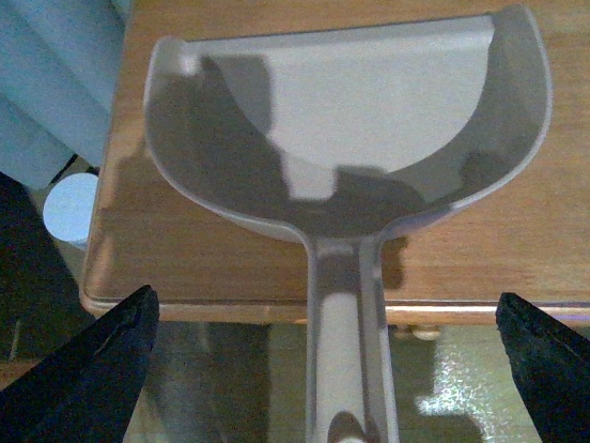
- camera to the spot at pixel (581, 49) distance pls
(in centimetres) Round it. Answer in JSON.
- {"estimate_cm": 28}
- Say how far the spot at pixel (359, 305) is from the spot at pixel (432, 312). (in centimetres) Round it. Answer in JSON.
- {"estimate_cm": 9}
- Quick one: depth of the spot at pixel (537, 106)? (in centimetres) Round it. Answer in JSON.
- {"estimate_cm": 22}
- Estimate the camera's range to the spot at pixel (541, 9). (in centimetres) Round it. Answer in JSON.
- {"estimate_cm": 30}
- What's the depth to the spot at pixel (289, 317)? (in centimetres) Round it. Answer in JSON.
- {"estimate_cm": 24}
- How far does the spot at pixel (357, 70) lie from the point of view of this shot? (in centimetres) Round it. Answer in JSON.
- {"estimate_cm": 29}
